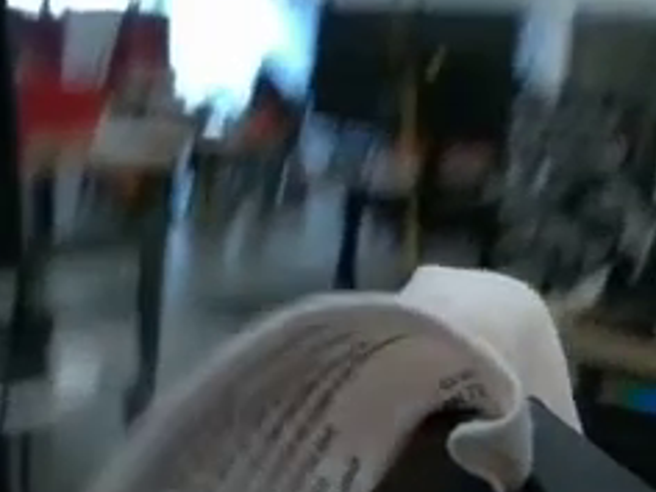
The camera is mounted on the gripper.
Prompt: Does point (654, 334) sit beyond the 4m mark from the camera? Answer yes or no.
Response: no

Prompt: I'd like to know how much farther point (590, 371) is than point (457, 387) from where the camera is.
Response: roughly 1.78m

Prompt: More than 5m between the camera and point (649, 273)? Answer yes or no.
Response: no

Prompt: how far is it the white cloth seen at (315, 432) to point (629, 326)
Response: roughly 2.01m

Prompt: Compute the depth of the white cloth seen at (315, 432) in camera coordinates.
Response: roughly 0.11m

